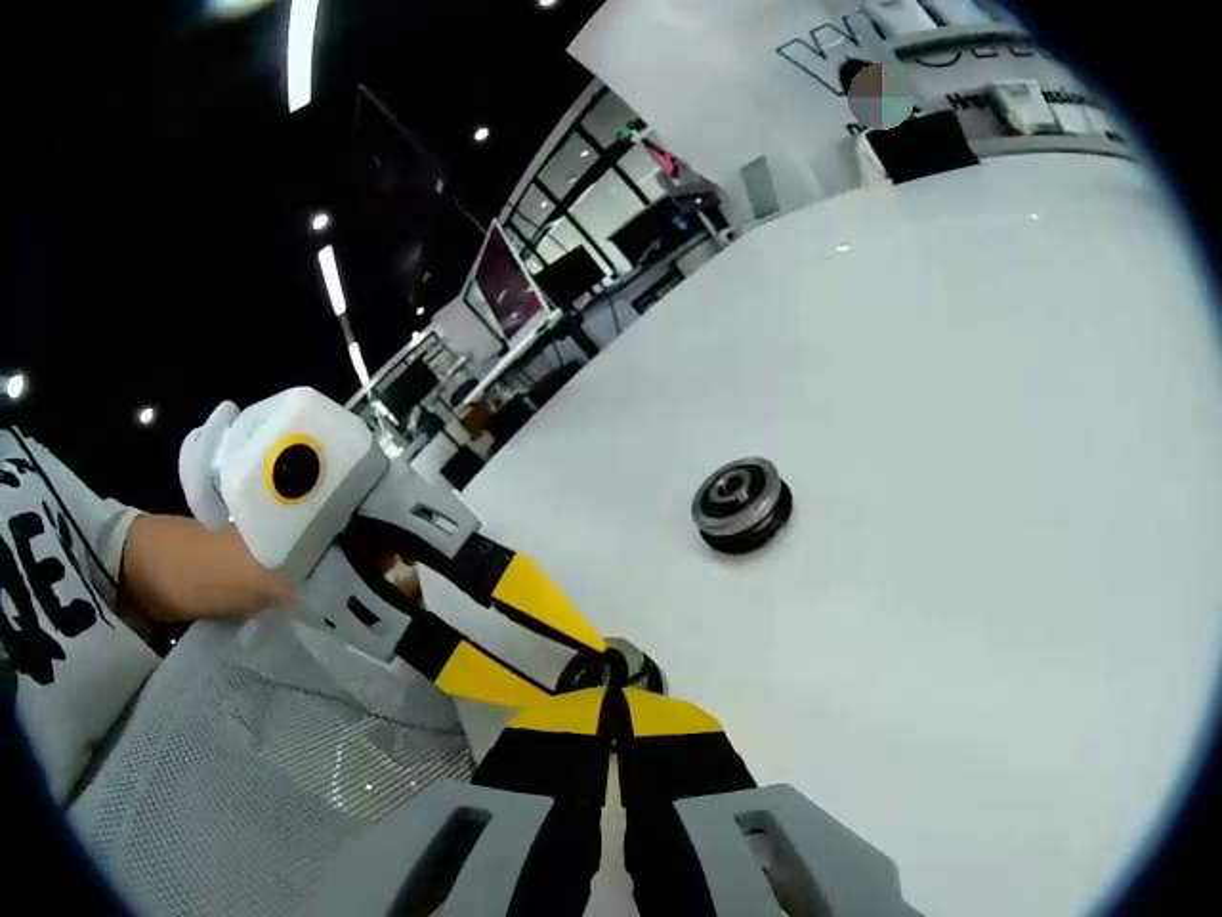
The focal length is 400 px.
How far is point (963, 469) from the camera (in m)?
0.11
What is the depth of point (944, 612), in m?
0.09
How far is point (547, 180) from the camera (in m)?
2.71
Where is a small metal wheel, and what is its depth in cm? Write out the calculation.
Location: (745, 501)
Endpoints: (702, 533), (781, 480)
Span in pixels = sqrt((781 - 702)^2 + (533 - 480)^2) = 95 px
Physical span: about 3.9 cm
Distance = focal length * physical span / span in pixels = 400 * 3.9 / 95 = 16.4 cm
